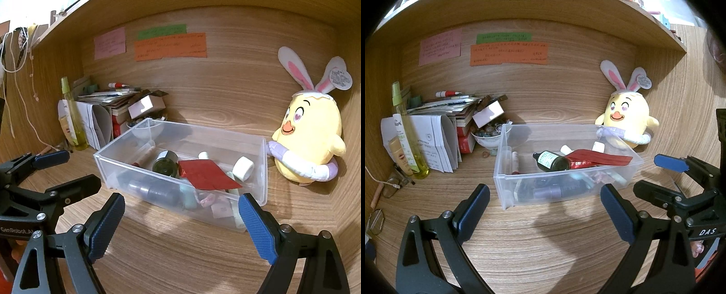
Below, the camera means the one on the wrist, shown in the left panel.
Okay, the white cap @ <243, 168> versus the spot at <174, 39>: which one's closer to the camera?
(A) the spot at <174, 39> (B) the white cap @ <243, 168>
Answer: (B) the white cap @ <243, 168>
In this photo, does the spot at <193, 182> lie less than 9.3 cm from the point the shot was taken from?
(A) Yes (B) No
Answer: (B) No
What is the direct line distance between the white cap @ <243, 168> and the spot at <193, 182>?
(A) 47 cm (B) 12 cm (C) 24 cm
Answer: (B) 12 cm
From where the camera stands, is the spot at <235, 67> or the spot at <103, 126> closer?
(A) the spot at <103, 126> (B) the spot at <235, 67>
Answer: (B) the spot at <235, 67>
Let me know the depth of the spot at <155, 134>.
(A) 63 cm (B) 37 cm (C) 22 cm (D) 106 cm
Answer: (B) 37 cm
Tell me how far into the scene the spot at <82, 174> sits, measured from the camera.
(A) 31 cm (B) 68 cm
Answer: (A) 31 cm
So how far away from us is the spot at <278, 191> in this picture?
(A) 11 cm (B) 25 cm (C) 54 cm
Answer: (B) 25 cm
